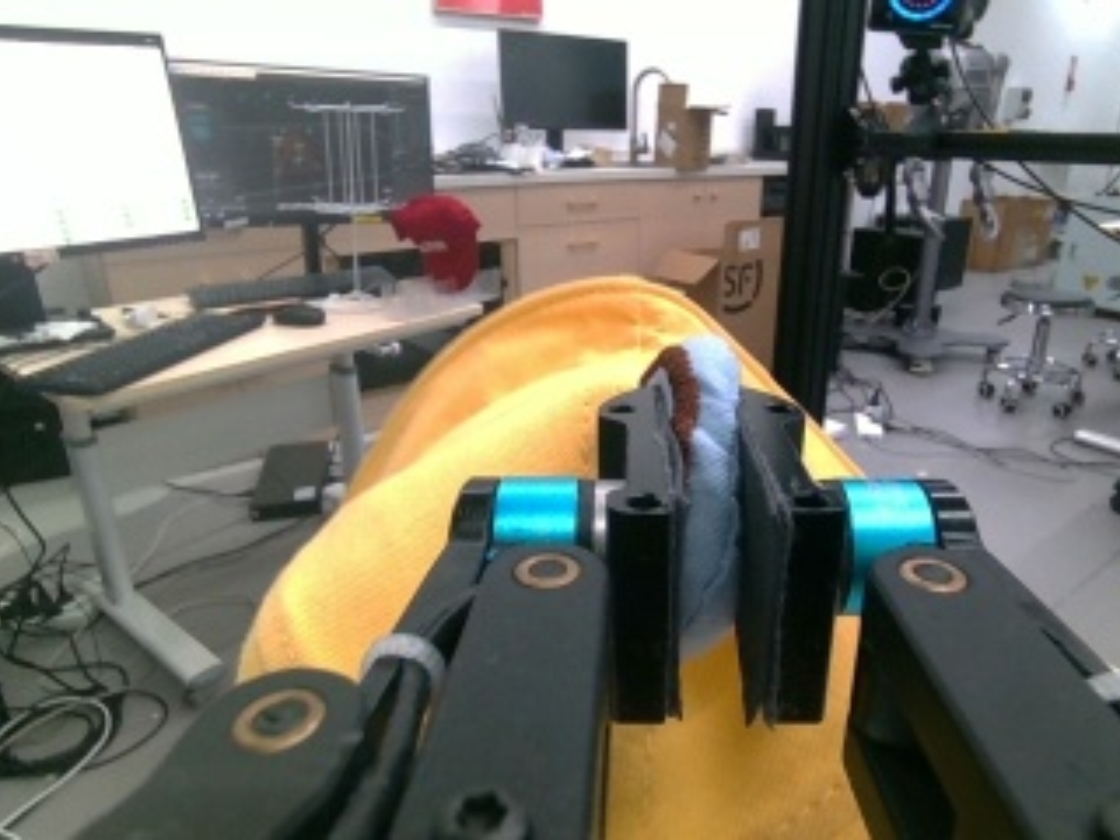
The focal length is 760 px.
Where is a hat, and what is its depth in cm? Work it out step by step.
Pixel: (432, 218)
Opposite edges: (413, 196), (473, 273)
Apparent size = sqrt((473 - 413)**2 + (273 - 196)**2) = 98 px
Real size ~ 20.5 cm
Depth = focal length * real size / apparent size = 760 * 20.5 / 98 = 159.0 cm
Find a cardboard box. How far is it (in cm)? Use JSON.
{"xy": [726, 274], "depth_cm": 299.4}
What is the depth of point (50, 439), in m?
2.256
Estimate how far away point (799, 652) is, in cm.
8.6
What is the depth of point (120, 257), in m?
2.069
